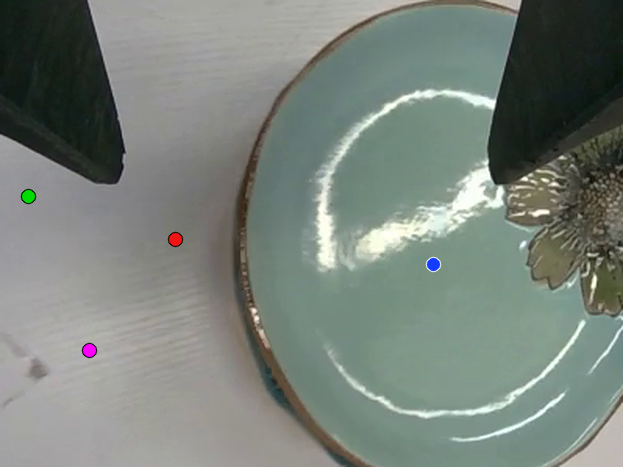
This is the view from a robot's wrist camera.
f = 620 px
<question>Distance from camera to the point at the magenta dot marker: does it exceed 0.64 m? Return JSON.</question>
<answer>{"answer": false}</answer>
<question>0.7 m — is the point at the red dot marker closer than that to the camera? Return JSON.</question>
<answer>{"answer": true}</answer>
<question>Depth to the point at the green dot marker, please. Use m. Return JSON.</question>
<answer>{"answer_m": 0.267}</answer>
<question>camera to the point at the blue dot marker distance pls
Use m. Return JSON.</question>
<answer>{"answer_m": 0.258}</answer>
